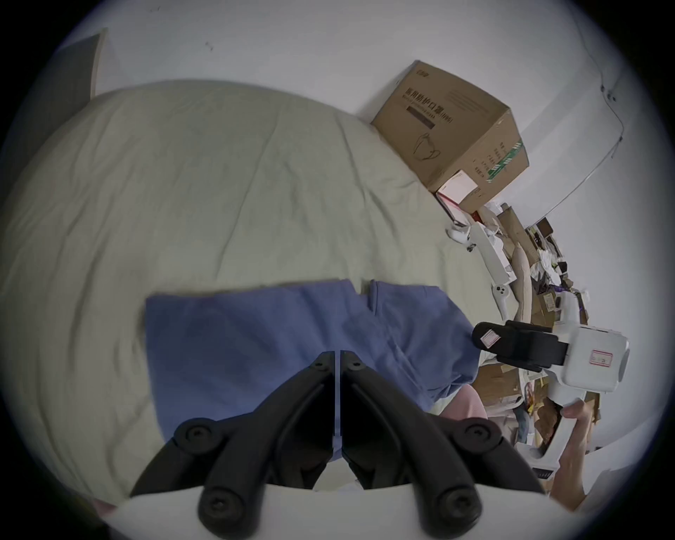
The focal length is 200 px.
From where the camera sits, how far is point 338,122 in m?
0.634

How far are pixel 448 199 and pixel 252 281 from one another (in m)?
0.872

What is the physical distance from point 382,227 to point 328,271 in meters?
0.172

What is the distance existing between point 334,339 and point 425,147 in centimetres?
85.0

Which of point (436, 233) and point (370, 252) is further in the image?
point (436, 233)

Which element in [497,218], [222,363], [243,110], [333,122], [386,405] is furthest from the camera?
[497,218]

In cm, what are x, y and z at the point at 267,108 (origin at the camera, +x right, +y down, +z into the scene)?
(-21.2, -48.8, 44.6)

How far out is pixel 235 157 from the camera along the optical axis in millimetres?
277

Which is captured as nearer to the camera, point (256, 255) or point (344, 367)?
point (344, 367)

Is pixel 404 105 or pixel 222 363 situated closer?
pixel 222 363

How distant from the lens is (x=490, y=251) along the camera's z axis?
63.9cm

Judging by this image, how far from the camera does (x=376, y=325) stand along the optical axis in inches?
8.98

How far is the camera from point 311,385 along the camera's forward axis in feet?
0.240

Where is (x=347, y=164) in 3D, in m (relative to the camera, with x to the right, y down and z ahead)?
(0.024, -0.263, 0.447)

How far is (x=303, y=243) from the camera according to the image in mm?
257

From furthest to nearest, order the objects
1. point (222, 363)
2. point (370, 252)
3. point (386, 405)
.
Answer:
point (370, 252), point (222, 363), point (386, 405)

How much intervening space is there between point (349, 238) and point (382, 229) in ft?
0.309

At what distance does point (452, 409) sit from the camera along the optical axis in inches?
9.58

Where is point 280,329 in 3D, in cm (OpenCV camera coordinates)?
(-5.4, 5.6, 18.1)

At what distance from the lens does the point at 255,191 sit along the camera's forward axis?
261 mm

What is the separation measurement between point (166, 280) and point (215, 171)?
0.615ft

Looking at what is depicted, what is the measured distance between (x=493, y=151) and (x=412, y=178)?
15.12 inches

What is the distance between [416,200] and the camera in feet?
1.793
